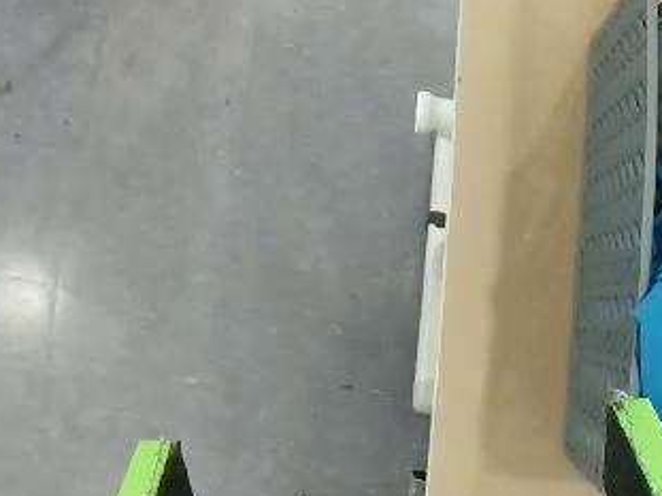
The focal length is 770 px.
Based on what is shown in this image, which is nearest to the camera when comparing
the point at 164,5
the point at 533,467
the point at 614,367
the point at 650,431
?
the point at 650,431

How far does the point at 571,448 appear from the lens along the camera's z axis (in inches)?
16.67

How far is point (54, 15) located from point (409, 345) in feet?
3.00

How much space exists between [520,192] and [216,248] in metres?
0.95

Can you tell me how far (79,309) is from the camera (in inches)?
52.79

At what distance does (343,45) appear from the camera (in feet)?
4.45

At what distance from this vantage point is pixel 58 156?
1364 mm

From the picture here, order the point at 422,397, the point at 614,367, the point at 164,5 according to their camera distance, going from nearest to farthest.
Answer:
the point at 614,367 < the point at 422,397 < the point at 164,5

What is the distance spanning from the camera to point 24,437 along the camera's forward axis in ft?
4.36

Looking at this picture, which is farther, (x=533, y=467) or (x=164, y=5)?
(x=164, y=5)

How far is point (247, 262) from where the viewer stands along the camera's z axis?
133.6 centimetres

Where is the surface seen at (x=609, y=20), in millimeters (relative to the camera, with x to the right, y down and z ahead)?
(160, -132, 411)

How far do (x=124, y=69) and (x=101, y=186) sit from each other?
0.22 metres

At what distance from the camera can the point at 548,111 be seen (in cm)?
45.2

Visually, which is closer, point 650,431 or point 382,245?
point 650,431

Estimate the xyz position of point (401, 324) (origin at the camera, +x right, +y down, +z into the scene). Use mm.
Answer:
(120, 132, 1319)

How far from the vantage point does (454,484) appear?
0.44 metres

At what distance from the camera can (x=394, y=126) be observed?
1.34 metres

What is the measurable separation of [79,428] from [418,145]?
795 millimetres

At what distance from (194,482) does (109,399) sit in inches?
8.26

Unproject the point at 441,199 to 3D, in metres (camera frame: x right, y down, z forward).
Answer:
(0.182, -0.081, 1.260)

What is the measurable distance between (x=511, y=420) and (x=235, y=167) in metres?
0.98

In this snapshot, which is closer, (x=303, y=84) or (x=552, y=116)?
(x=552, y=116)
